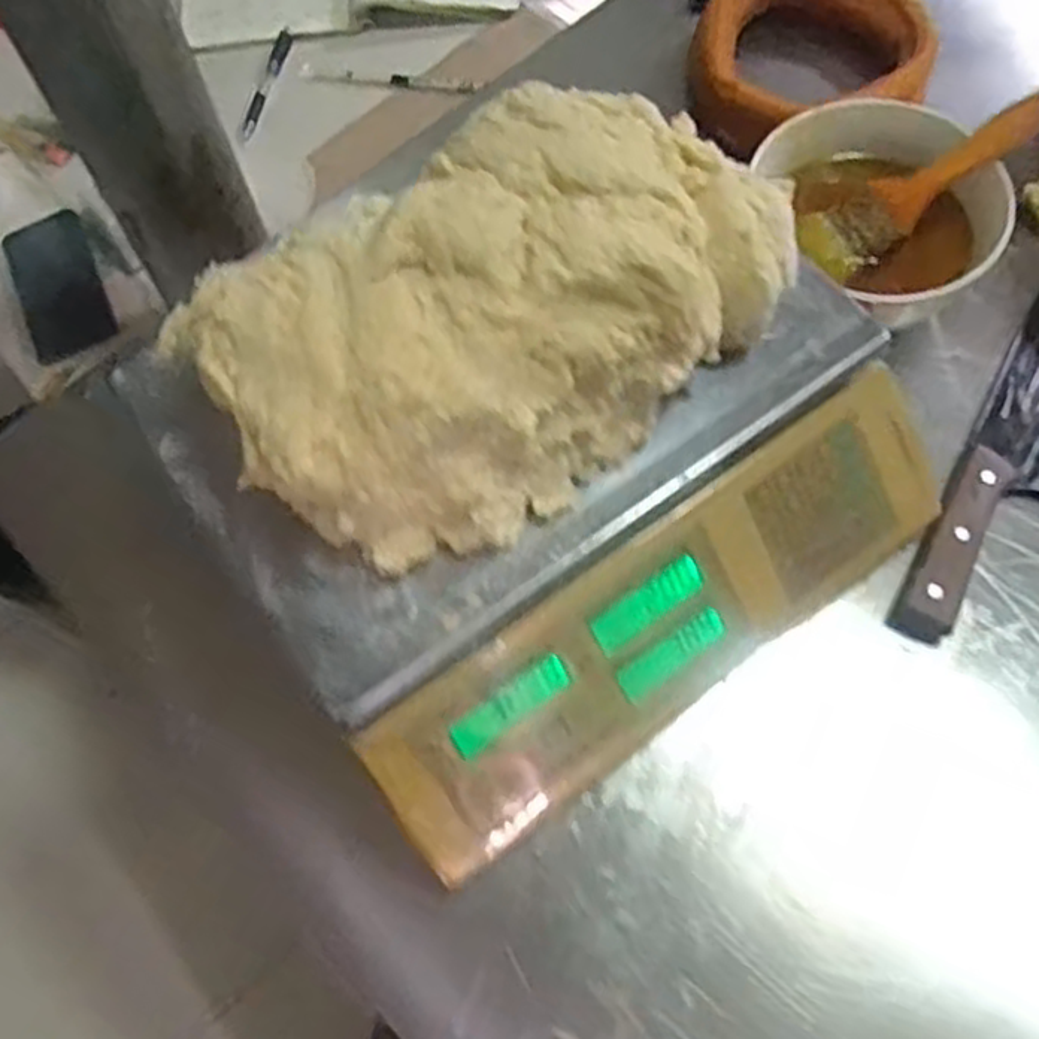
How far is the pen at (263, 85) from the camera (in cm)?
103.6
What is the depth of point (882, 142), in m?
0.592
